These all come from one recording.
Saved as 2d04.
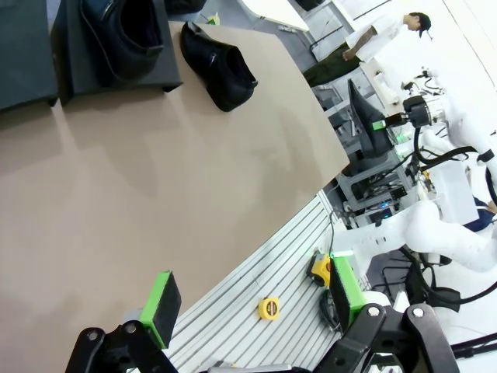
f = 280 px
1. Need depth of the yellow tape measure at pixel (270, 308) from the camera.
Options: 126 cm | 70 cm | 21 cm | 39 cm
70 cm
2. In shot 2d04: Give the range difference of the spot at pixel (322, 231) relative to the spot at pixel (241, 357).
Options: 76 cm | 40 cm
40 cm
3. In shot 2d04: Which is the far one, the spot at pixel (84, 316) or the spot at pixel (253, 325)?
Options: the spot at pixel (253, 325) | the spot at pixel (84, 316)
the spot at pixel (253, 325)
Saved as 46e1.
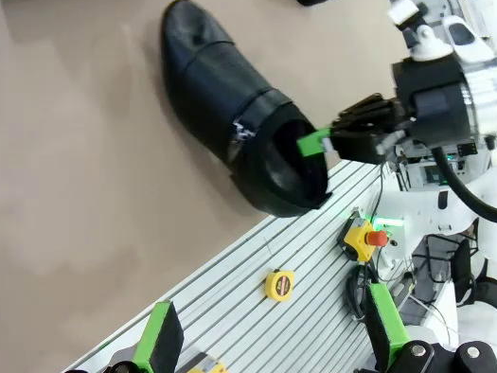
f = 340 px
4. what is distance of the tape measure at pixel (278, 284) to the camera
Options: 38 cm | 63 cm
63 cm
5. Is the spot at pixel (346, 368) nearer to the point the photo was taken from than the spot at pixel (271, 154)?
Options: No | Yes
No
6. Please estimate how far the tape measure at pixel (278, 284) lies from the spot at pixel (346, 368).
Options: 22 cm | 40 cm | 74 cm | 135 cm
40 cm
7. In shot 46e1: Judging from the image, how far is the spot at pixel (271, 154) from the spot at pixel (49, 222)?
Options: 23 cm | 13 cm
23 cm
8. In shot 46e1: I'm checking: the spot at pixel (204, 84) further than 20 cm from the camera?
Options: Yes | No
Yes
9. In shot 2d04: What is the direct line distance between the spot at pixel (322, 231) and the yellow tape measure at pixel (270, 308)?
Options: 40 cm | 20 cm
40 cm
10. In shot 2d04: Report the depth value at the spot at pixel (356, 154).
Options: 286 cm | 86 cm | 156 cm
286 cm
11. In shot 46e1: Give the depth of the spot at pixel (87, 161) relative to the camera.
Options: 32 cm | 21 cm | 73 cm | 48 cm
32 cm
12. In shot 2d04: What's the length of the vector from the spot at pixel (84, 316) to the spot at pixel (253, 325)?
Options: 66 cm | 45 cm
45 cm
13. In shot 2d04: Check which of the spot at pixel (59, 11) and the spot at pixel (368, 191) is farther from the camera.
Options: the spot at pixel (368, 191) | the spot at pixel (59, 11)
the spot at pixel (368, 191)
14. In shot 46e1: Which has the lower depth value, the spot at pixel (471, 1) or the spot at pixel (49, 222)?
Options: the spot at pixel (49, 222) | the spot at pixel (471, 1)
the spot at pixel (49, 222)
